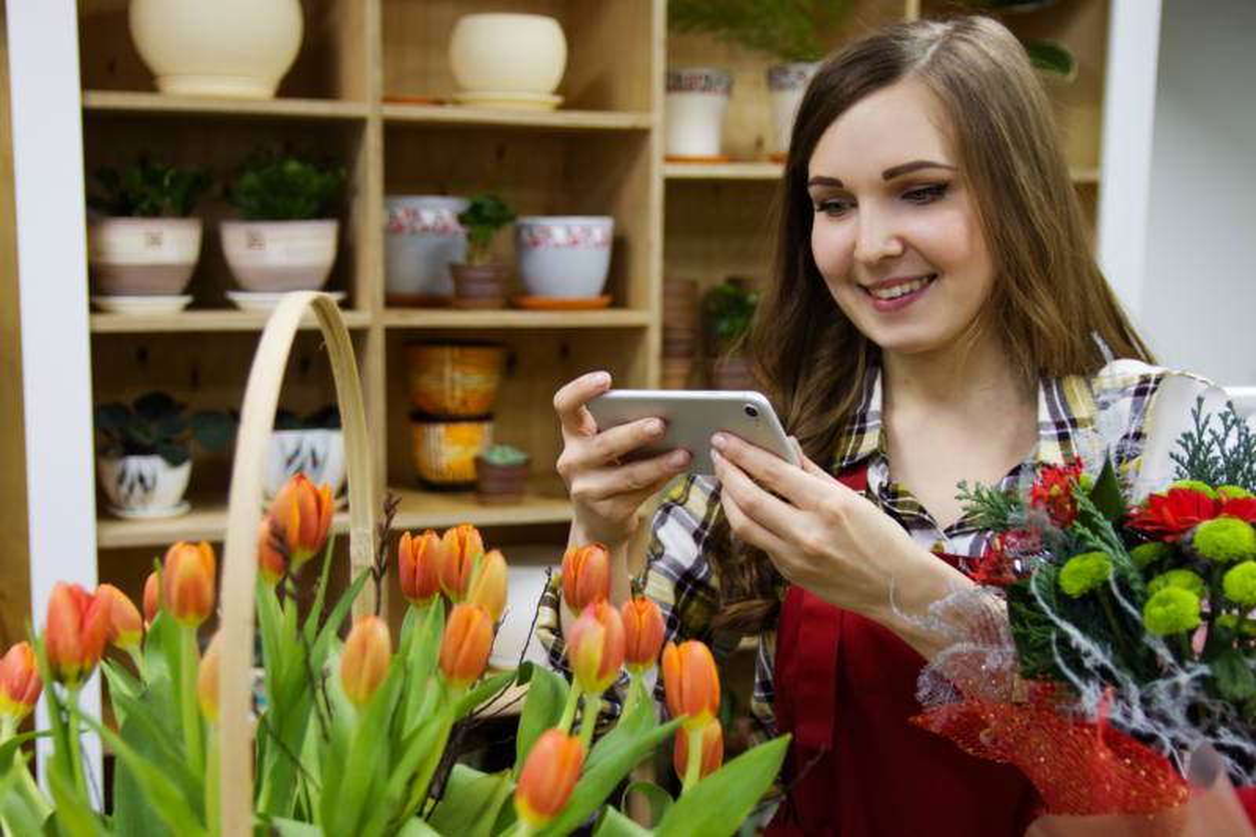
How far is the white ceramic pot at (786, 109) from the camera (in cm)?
234.6
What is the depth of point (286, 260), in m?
2.061
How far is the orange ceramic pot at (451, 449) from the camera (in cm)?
228.1
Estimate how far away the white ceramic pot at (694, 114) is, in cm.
232.8
